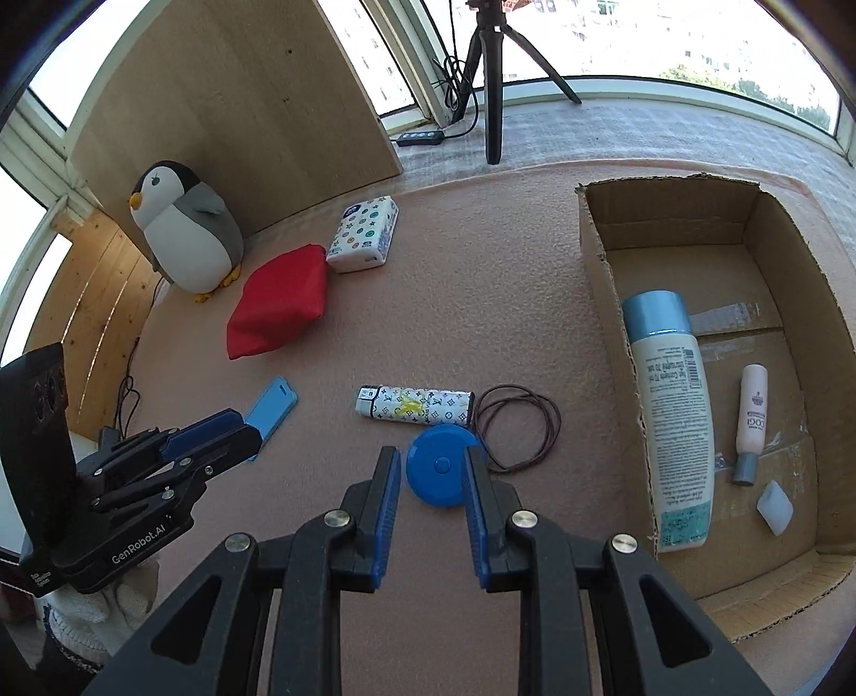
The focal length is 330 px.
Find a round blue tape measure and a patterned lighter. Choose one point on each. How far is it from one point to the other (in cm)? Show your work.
Round blue tape measure: pixel (435, 455), depth ≈ 19.0 cm
Patterned lighter: pixel (429, 407), depth ≈ 20.7 cm
Difference in the image plane ≈ 2.7 cm
Depth difference = 20.7 - 19.0 = 1.7 cm
Total distance = sqrt(difference in the image plane^2 + depth difference^2) = sqrt(2.7^2 + 1.7^2) = 3.2 cm
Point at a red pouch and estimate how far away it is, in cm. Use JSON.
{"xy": [283, 295], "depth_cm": 25.1}
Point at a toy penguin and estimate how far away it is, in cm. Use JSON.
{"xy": [194, 237], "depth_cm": 31.3}
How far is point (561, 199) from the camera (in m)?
0.245
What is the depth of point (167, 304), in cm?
49.1
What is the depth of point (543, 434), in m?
0.186
